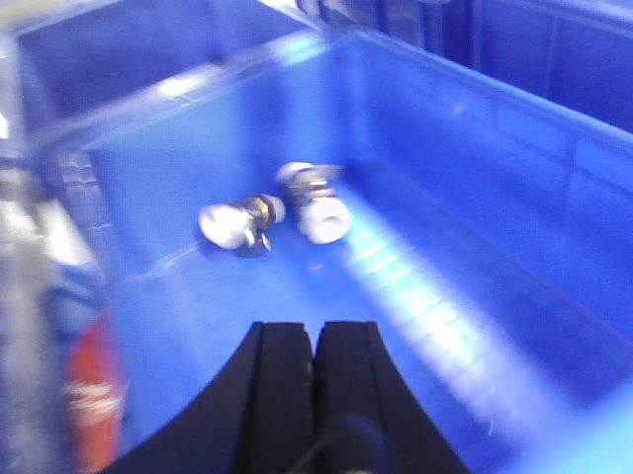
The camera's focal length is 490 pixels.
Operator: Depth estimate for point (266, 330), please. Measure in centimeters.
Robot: Maybe 11.1 centimeters.
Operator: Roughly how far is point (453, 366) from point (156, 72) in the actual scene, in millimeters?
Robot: About 744 millimeters apart.
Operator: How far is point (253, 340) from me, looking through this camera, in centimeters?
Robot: Somewhere near 10.7 centimeters.
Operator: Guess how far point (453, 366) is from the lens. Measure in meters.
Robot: Estimated at 0.367 meters.
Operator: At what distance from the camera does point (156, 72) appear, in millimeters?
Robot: Roughly 889 millimeters from the viewpoint.
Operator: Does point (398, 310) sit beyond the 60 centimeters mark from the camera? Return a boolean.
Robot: False
